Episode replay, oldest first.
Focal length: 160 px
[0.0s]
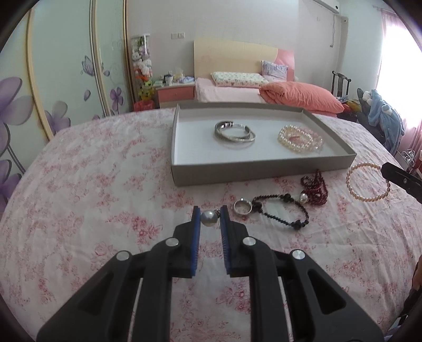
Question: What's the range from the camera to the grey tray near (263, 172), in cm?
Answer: 20.1 cm

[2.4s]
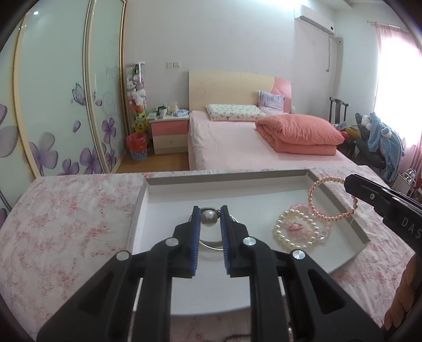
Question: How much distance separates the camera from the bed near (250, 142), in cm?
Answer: 125.3 cm

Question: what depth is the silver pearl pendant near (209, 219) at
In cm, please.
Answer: 12.6 cm

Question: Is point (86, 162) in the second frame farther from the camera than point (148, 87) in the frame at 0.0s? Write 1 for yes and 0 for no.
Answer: 0

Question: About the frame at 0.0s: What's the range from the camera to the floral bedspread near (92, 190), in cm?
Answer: 18.8 cm

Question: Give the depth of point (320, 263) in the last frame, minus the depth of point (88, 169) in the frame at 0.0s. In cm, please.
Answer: -6.3 cm

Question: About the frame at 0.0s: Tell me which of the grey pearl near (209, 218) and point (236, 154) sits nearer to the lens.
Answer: The grey pearl near (209, 218)

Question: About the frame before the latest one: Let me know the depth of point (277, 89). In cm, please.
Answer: 112.1 cm

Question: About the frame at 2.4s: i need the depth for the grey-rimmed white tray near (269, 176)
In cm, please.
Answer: 29.2 cm

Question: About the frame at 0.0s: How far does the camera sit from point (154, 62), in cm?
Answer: 169.7 cm

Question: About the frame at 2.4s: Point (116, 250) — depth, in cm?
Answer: 17.3 cm

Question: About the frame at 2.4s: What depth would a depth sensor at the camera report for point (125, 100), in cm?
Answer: 175.5 cm

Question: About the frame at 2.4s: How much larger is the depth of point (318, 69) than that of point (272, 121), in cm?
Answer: 68.9 cm

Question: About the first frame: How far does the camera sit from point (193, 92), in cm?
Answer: 177.2 cm

